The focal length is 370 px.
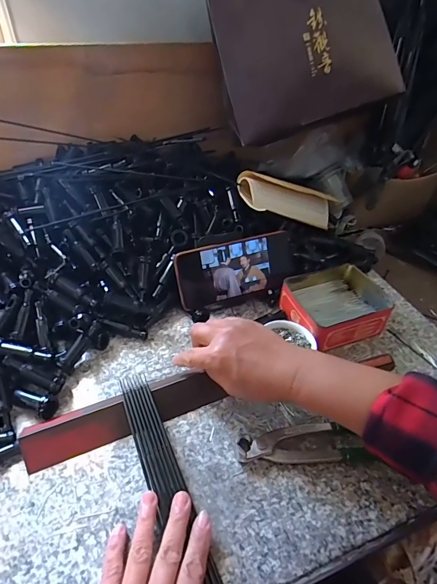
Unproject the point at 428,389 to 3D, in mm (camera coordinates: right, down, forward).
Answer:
(169, 78, 296)

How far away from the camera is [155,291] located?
1.654ft

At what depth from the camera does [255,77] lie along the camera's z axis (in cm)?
54.0

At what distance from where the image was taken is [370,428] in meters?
0.308

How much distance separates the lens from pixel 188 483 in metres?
0.351

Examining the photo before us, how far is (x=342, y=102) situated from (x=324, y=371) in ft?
1.439

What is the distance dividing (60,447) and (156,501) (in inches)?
4.50

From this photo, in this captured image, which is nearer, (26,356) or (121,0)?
(26,356)

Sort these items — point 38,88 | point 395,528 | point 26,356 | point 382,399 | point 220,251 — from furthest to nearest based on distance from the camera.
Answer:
1. point 38,88
2. point 220,251
3. point 26,356
4. point 395,528
5. point 382,399

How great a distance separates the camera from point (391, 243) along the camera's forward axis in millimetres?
731

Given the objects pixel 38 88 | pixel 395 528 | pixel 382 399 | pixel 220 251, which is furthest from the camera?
pixel 38 88

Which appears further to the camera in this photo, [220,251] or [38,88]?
[38,88]

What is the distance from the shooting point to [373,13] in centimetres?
57.5

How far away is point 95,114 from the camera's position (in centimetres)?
58.6

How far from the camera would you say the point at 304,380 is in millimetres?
336

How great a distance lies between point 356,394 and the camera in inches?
12.69

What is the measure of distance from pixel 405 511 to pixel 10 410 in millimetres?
400

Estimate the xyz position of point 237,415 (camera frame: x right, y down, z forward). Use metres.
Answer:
(0.021, 0.135, 0.406)

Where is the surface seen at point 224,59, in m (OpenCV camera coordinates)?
(0.009, -0.332, 0.528)

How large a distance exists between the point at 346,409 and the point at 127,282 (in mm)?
327

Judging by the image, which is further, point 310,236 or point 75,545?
point 310,236

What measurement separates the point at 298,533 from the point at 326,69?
0.597 meters

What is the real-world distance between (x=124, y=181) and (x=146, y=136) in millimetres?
134
